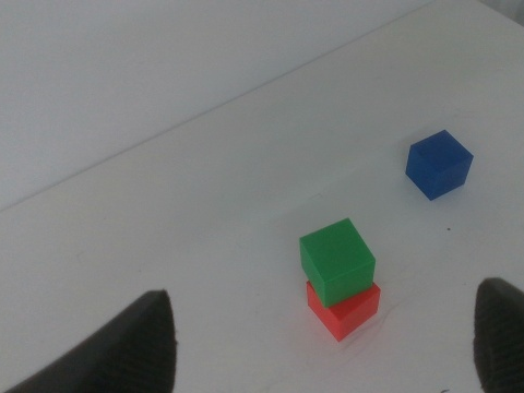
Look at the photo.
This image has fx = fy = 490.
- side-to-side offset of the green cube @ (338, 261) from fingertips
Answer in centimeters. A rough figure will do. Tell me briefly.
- 2 centimetres to the right to line up with the green cube @ (338, 261).
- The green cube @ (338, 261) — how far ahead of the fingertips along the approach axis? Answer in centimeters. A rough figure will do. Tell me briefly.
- About 27 centimetres, forward only.
